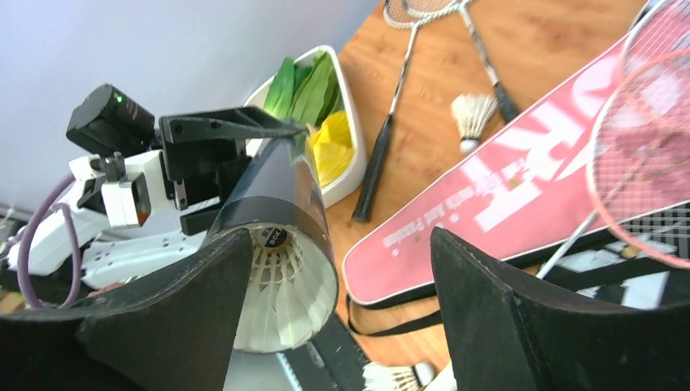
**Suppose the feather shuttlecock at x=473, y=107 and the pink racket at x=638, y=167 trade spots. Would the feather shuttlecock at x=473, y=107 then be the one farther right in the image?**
yes

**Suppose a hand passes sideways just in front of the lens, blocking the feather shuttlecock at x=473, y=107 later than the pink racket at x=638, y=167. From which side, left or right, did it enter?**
right

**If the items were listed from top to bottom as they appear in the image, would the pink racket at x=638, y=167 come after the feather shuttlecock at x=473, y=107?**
yes

